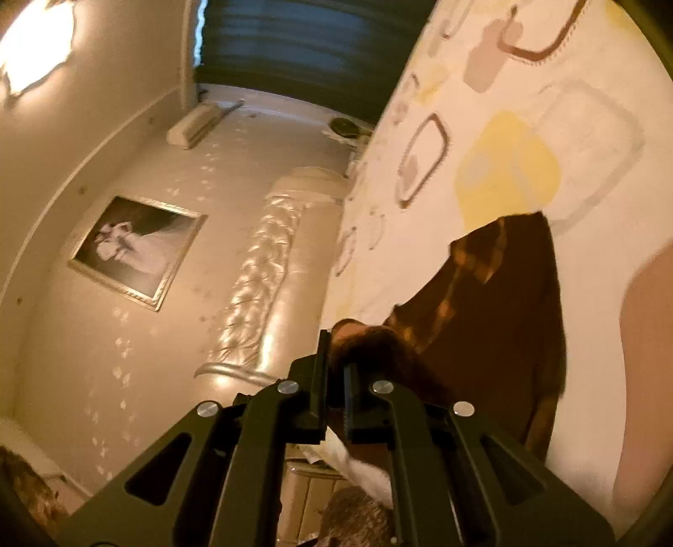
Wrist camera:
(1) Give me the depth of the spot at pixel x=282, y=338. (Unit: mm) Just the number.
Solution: 1239
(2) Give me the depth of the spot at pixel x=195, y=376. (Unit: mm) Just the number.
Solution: 1170
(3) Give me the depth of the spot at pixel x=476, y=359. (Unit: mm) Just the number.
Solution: 237
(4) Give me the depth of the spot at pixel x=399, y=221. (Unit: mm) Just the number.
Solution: 627
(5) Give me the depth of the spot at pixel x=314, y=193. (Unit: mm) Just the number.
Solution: 1784
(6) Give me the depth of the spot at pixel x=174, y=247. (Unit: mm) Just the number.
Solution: 1658
